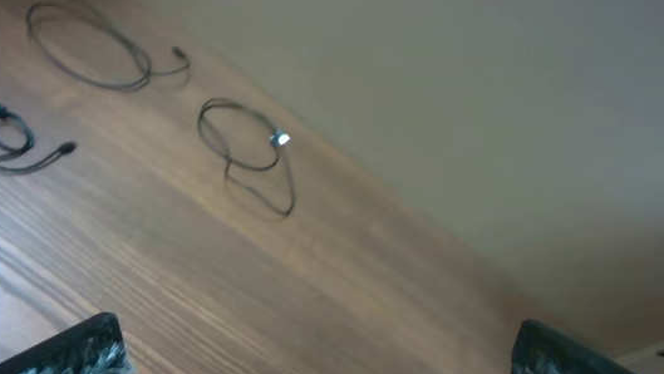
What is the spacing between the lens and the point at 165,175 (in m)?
0.571

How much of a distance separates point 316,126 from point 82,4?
1.611ft

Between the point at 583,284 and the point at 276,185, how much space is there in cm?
81.0

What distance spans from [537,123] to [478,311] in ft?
1.309

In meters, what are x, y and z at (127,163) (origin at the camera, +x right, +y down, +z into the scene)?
(-0.278, -0.031, 0.545)

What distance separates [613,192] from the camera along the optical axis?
86.3 centimetres

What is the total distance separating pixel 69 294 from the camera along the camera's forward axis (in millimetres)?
401

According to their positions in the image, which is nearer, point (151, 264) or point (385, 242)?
point (151, 264)

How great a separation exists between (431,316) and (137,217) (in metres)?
0.519

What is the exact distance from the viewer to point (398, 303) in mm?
702

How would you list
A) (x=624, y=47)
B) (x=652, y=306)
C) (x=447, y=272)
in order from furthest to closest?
(x=652, y=306) > (x=447, y=272) > (x=624, y=47)

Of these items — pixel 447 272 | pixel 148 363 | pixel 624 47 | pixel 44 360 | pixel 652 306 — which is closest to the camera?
pixel 44 360

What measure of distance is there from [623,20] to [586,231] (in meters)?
0.453

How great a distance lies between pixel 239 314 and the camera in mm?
503

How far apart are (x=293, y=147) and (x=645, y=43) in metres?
0.648

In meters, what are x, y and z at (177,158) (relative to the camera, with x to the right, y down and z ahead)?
(-0.232, -0.042, 0.606)

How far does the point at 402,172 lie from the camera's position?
0.934 m

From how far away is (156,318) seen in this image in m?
0.438

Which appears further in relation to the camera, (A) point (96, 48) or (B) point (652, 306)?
(B) point (652, 306)

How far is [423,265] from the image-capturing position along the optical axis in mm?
824

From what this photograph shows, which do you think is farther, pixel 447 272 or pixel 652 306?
pixel 652 306

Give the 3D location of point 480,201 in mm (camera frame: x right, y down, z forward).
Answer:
(337, 33, 935)

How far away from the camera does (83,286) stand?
41.3cm
